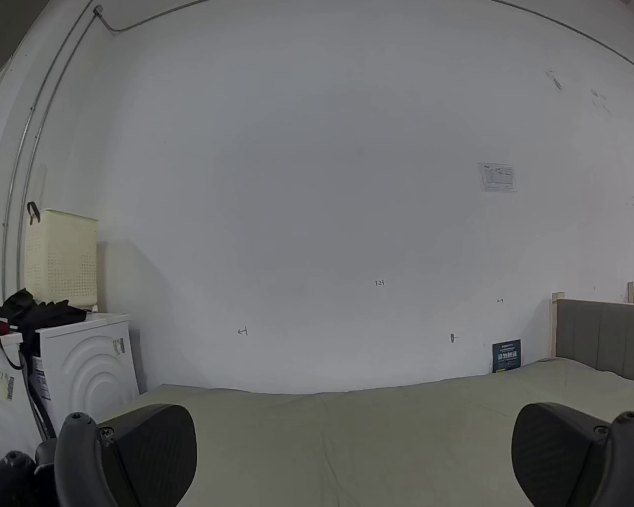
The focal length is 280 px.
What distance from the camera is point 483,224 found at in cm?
121.7

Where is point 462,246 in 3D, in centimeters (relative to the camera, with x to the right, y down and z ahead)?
(69.0, -4.1, 121.6)

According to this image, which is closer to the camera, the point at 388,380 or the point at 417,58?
the point at 388,380

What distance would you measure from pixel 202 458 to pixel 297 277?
84.1 centimetres

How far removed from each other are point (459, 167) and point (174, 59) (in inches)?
76.82

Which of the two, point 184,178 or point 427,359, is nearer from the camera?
point 427,359

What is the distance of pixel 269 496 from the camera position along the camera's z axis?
464 mm

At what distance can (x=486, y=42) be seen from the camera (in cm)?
132.8

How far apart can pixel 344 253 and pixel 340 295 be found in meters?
0.19

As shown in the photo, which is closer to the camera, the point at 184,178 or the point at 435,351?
the point at 435,351

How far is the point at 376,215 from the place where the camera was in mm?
1269

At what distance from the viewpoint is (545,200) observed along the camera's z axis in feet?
3.91

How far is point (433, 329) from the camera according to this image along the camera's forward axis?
1186 millimetres

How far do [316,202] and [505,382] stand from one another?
3.859 ft

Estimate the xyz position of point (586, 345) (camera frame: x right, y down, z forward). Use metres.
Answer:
(1.159, 0.394, 0.786)

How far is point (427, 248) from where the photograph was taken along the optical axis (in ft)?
4.04

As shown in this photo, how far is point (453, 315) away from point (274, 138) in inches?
48.71

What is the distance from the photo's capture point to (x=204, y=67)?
1.46 meters

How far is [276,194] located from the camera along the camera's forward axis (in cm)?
132.1

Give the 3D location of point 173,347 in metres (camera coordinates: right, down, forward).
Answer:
(-0.754, 0.470, 1.295)

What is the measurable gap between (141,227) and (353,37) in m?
1.64
